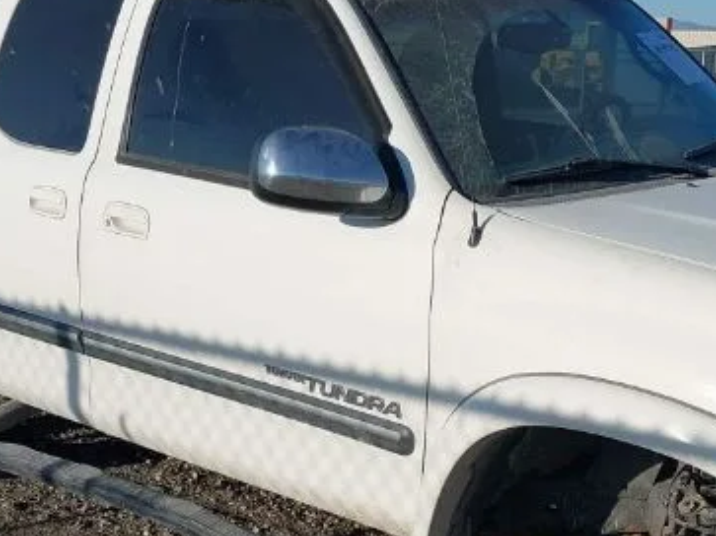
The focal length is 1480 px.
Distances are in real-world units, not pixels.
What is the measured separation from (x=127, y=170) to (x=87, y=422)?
2.79ft

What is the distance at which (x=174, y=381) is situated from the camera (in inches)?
169

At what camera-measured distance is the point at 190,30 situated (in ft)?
14.6

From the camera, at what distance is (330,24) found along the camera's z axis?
4.09m

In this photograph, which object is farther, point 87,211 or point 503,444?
point 87,211

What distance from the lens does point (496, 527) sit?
3896mm

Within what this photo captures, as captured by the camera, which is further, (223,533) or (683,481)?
(223,533)

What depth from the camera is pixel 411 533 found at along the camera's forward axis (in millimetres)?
3759

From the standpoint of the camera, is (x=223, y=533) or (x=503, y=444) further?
(x=223, y=533)

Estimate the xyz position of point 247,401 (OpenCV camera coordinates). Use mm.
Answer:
(-306, 370, 4108)

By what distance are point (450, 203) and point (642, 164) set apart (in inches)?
27.3

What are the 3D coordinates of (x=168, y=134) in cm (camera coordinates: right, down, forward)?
(-55, -39, 439)

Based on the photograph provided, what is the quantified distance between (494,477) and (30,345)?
5.76 ft

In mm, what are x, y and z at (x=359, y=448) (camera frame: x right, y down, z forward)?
(5, 472, 3852)

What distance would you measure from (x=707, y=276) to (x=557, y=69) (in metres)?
1.29

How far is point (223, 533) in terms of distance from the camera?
427cm

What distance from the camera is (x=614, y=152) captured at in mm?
4129

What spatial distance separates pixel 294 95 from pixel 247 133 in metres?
0.18

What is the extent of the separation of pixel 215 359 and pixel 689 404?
1.53m

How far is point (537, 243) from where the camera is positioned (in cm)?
349

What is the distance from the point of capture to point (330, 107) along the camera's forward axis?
159 inches
